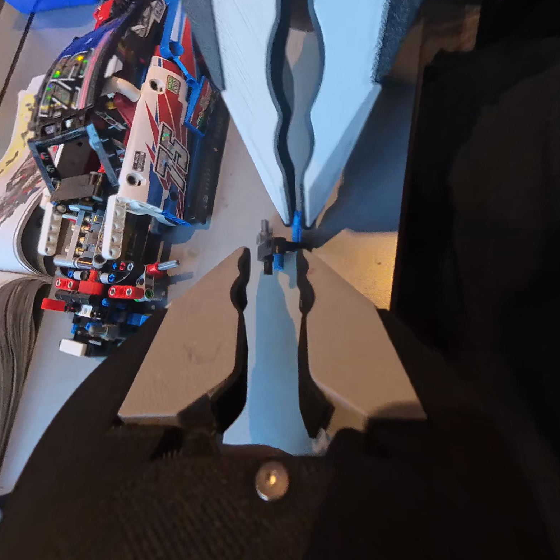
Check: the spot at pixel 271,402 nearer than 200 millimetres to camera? yes
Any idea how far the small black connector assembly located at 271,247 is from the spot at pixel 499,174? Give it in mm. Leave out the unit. 177
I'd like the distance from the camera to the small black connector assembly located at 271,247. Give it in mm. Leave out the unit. 151
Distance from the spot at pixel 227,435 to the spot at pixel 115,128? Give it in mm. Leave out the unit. 223
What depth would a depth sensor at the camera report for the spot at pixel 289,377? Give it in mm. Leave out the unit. 149
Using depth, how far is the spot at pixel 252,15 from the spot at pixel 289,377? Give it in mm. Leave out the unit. 153
